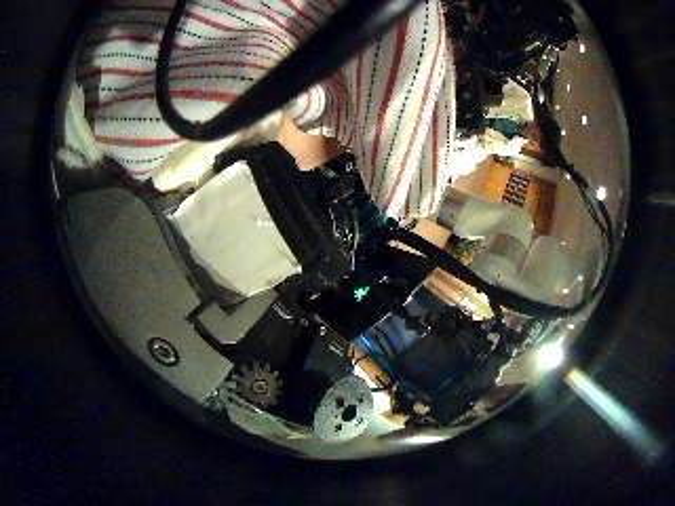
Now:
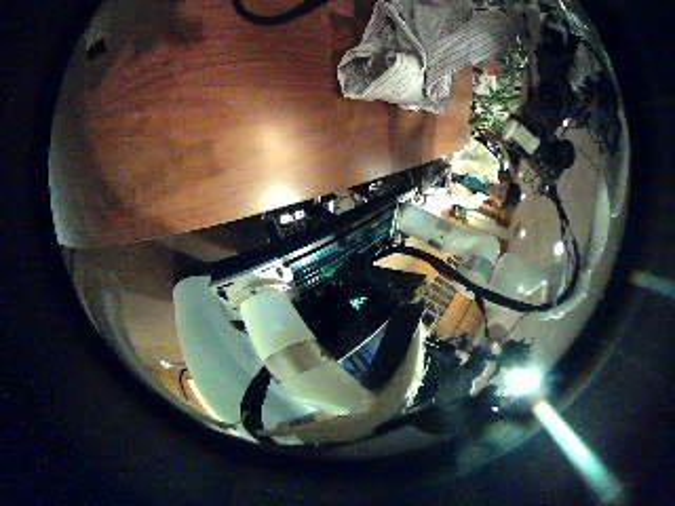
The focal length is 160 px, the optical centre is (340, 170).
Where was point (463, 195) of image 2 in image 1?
[498, 141]
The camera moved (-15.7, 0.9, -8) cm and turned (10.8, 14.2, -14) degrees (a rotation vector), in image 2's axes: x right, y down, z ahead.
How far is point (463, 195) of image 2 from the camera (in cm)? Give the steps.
Same point in image 1: (498, 141)
Lens distortion: too large to triangulate
Estimated depth ≈ 100.0 cm
